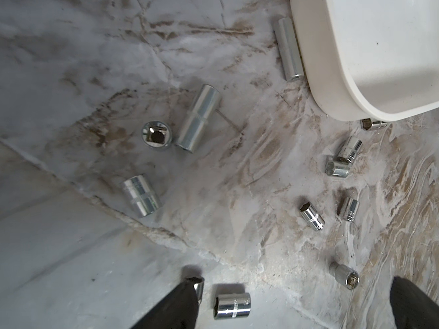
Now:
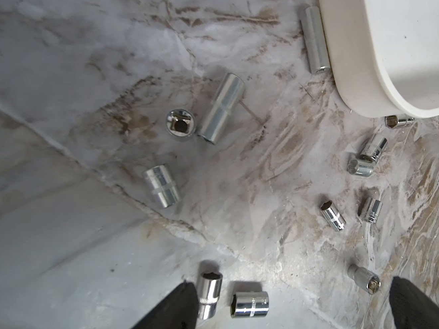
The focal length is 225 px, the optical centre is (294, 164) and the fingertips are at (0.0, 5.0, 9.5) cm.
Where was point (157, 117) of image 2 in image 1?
[134, 129]
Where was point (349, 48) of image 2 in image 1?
[319, 57]
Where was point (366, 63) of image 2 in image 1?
[334, 72]
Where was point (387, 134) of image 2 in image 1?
[363, 136]
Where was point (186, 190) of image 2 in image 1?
[165, 198]
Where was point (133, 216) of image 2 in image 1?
[112, 225]
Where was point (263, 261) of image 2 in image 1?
[245, 263]
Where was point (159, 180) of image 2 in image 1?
[137, 189]
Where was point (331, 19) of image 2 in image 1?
[302, 29]
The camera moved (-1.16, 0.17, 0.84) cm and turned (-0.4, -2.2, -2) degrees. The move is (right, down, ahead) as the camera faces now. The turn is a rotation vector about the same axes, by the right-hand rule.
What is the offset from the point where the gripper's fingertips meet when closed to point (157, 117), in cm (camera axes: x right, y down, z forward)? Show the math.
In image 1: (134, 129)
Lens distortion: small
With the camera's turn undone = (134, 129) rotated by (0.4, 2.2, 2) degrees = (148, 123)
Parallax in x = 148 - 157 = -9 px, too small to triangulate
Depth by eye ≈ 15.0 cm
Right of the camera ≈ -9.1 cm
Down from the camera ≈ -2.9 cm
From the fingertips = (right, down, depth) - fingertips = (-9.1, -2.9, 15.0) - (0.0, 5.0, 9.5) = (-9.1, -7.9, 5.5) cm
Between the fingers? no
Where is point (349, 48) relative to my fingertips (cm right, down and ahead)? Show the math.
In image 1: (319, 57)
Lens distortion: small
With the camera's turn undone = (319, 57) rotated by (0.4, 2.2, 2) degrees = (332, 56)
Parallax in x = 332 - 349 = -17 px
Pixels from centre = 332 - 294 = 38 px
Depth = (focal length · move right - pixels from centre · move ahead) / parallax = (225 · (-1.16) - 38 · 0.84) / (-17) = (-261 - 31.92) / (-17) = -292.92 / (-17) = 17.2 cm
Right of the camera ≈ 4.2 cm
Down from the camera ≈ -8.3 cm
From the fingertips = (right, down, depth) - fingertips = (4.2, -8.3, 17.2) - (0.0, 5.0, 9.5) = (4.2, -13.3, 7.7) cm
Between the fingers? no
